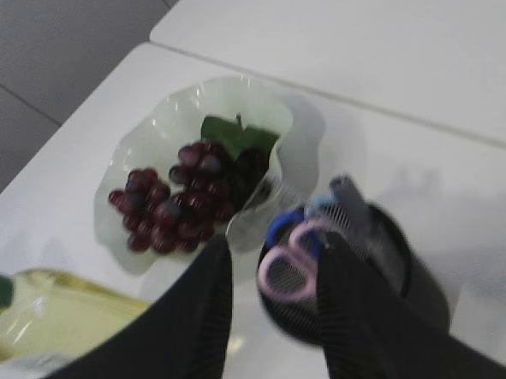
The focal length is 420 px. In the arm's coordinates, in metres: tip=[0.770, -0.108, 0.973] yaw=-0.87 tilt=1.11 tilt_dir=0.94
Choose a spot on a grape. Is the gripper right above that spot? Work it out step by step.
Grape: pixel (189, 156)
Where the gripper would land: (403, 363)
Error right in the picture ≈ -0.124 m
Error up in the picture ≈ 0.152 m
Picture right, in the arm's axes = (cos(yaw), sin(yaw)) = (cos(-0.87), sin(-0.87)) = (0.645, -0.764)
Picture up, in the arm's axes = (-sin(yaw), cos(yaw)) = (0.764, 0.645)
Move = error right · picture right + error up · picture up = -0.124 · (0.645, -0.764) + 0.152 · (0.764, 0.645) = (0.036, 0.193) m
Goal = tip + move = (0.770, -0.108) + (0.036, 0.193) = (0.806, 0.085) m
Length of the move = √(0.036² + 0.193²) = 0.196 m
Lined up (within 0.02 m)? 0.196 ≥ 0.02, so no
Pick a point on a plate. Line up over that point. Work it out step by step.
Plate: pixel (172, 126)
Where the gripper would land: (403, 363)
Error right in the picture ≈ -0.201 m
Error up in the picture ≈ 0.260 m
Picture right, in the arm's axes = (cos(yaw), sin(yaw)) = (cos(-0.87), sin(-0.87)) = (0.645, -0.764)
Picture up, in the arm's axes = (-sin(yaw), cos(yaw)) = (0.764, 0.645)
Move = error right · picture right + error up · picture up = -0.201 · (0.645, -0.764) + 0.260 · (0.764, 0.645) = (0.069, 0.321) m
Goal = tip + move = (0.770, -0.108) + (0.069, 0.321) = (0.839, 0.213) m
Length of the move = √(0.069² + 0.321²) = 0.328 m
Lined up already (within 0.02 m)? 0.328 ≥ 0.02, so no
